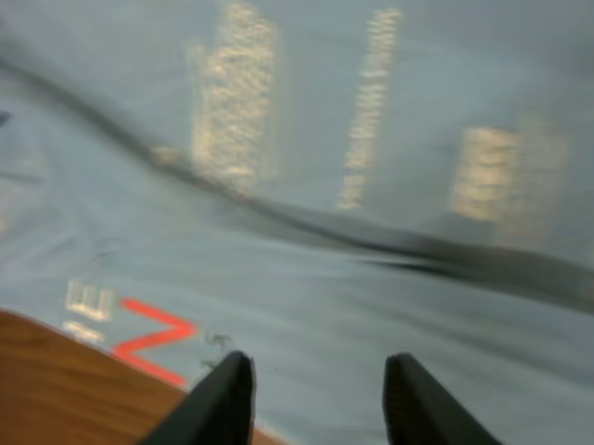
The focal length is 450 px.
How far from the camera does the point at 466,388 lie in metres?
0.21

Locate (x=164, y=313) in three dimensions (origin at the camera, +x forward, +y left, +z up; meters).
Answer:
(0.289, 0.084, -0.058)

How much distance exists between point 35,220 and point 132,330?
0.11m

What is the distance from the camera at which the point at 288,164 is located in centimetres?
23.8

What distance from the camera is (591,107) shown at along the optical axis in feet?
0.58

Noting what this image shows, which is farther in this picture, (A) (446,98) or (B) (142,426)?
(B) (142,426)

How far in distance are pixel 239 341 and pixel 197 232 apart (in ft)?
0.23

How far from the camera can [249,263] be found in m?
0.26

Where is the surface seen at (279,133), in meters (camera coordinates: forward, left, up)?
(0.237, 0.009, 0.047)

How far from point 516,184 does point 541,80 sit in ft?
0.15

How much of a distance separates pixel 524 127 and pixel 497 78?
0.080 ft

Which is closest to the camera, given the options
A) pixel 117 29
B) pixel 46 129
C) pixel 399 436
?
pixel 399 436

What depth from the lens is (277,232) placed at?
247 millimetres

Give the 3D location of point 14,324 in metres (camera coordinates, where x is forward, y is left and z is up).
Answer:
(0.356, 0.218, -0.079)

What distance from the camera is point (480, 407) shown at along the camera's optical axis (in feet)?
0.70

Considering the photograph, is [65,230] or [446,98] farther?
[65,230]

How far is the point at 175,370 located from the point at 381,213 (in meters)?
0.17

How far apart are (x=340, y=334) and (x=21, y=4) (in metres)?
0.30

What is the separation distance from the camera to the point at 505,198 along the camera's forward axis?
196 millimetres

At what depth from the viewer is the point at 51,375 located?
347mm

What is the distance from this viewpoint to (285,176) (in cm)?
24.0

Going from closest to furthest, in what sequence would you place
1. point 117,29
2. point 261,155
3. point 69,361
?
point 261,155 → point 117,29 → point 69,361

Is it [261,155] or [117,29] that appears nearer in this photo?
[261,155]
